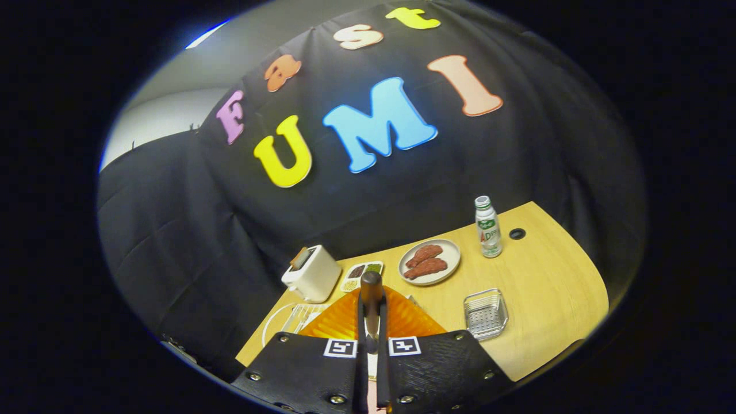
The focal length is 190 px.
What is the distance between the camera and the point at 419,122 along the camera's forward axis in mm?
559

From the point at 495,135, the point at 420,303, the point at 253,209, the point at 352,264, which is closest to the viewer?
the point at 420,303

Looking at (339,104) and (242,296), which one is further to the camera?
(242,296)

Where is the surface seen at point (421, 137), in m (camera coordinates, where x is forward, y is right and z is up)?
(0.581, 0.163, 0.304)

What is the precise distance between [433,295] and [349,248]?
1.621 ft

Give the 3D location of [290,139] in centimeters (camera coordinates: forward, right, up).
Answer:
(69.0, -35.3, 36.7)

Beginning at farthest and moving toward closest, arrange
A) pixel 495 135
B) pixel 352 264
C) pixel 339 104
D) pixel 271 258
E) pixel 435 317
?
pixel 271 258 → pixel 352 264 → pixel 339 104 → pixel 495 135 → pixel 435 317

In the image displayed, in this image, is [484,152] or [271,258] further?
[271,258]

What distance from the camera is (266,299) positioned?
930 mm

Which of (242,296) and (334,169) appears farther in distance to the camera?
(242,296)

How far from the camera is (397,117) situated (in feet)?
1.864

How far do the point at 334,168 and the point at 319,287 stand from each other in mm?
514

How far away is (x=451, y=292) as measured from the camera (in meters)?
0.416

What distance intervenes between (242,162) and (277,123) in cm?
33.4

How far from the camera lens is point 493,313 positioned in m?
0.283

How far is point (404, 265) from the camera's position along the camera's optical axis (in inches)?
23.57

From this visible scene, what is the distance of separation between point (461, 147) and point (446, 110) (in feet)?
0.518

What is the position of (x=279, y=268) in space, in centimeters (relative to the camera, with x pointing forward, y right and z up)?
(107.0, -60.7, -39.9)

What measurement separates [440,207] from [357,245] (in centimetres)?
40.5

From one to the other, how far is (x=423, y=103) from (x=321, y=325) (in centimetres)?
70.0

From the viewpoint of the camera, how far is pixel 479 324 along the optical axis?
27.7cm

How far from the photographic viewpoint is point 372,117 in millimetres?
586

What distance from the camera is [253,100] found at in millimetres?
635
